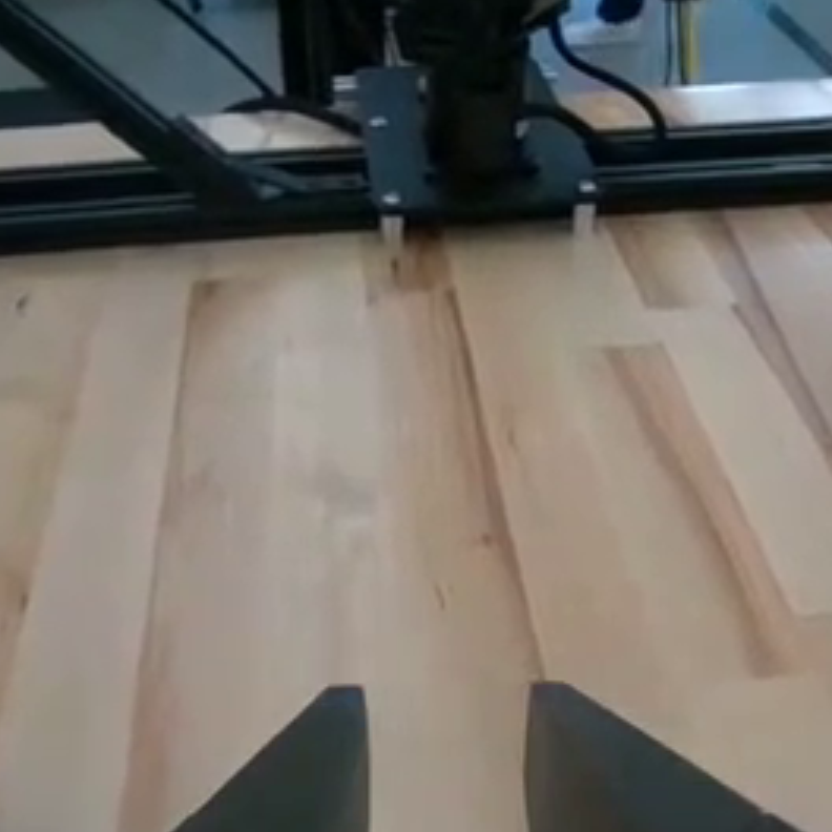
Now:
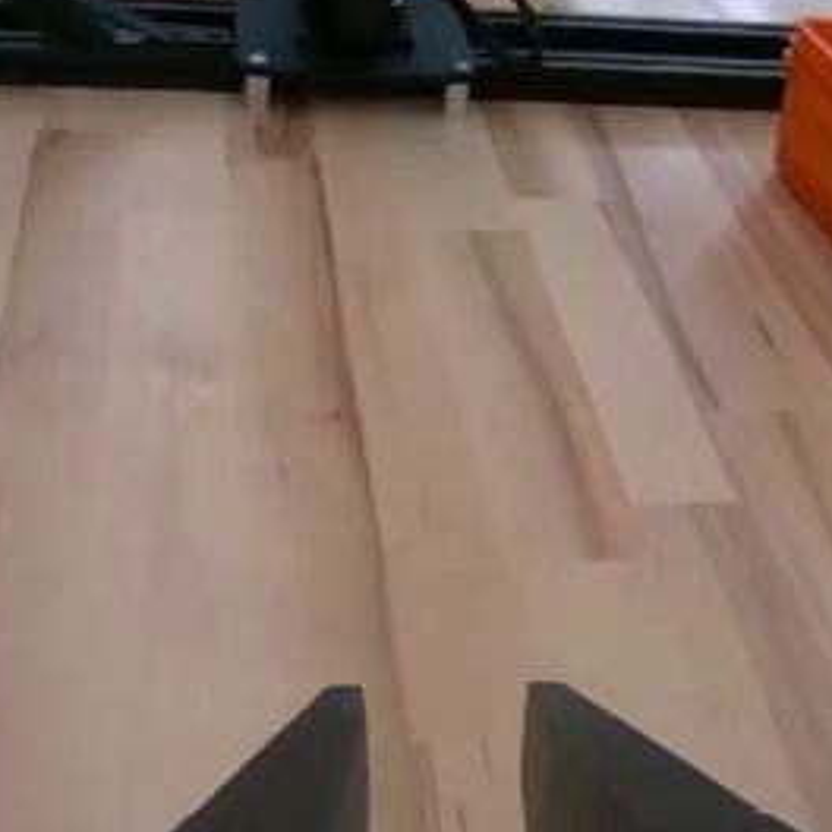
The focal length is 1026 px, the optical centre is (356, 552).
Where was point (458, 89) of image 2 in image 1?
[585, 209]
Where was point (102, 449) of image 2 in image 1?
[267, 585]
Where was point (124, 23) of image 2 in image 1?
[264, 179]
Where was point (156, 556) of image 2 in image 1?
hidden
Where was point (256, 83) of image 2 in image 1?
[390, 222]
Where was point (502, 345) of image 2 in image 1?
[648, 459]
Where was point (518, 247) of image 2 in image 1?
[656, 359]
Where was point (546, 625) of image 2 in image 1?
[715, 745]
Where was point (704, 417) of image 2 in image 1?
out of view
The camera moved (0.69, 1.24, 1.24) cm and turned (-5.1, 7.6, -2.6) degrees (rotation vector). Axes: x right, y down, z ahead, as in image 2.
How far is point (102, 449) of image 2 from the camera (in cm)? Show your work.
Match in image 1: (267, 585)
Lens distortion: small
Without the rotation = (267, 585) rotated by (5.1, -7.6, 2.6) degrees = (128, 486)
Shift in y = 486 - 449 = 37 px
Pixels from centre = 486 - 552 = -66 px
Depth = (focal length × move down - pixels from centre × move ahead) / shift = (1026 × 1.24 - (-66) × 1.24) / 37 = (1272.24 - (-81.84)) / 37 = 1354.08 / 37 = 36.6 cm
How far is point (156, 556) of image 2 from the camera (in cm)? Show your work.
Match in image 1: hidden, so can't triangulate
Estimated depth ≈ 33.3 cm
